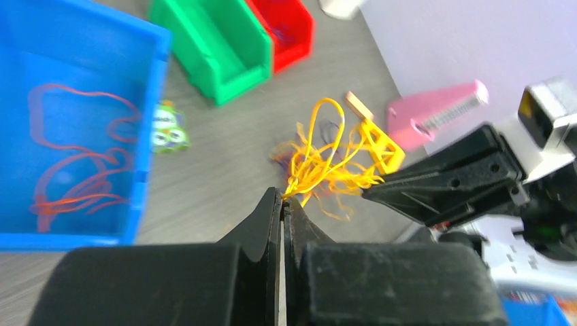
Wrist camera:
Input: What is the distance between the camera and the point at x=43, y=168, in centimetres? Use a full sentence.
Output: The distance from the camera to the point at x=43, y=168 is 32.0 cm.
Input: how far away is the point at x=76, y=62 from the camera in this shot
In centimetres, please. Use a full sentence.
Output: The range from the camera to the point at x=76, y=62 is 35.5 cm.
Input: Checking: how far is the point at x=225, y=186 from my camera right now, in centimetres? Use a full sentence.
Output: The distance between the lens and the point at x=225, y=186 is 43.5 cm.
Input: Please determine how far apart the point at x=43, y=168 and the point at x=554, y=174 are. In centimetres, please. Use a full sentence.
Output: The point at x=43, y=168 and the point at x=554, y=174 sit about 52.1 cm from each other.
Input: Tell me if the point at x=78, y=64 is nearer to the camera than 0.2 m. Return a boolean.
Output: false
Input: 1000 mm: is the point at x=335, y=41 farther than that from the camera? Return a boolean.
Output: false
